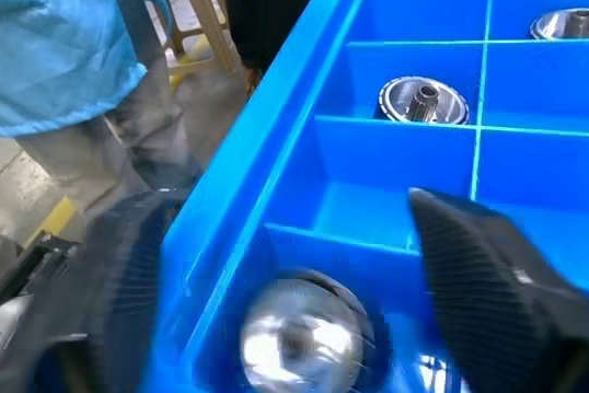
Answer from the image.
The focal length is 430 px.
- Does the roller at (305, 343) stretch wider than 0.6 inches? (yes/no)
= Yes.
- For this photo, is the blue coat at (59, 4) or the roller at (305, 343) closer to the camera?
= roller
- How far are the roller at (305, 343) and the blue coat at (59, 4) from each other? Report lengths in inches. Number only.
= 23.7
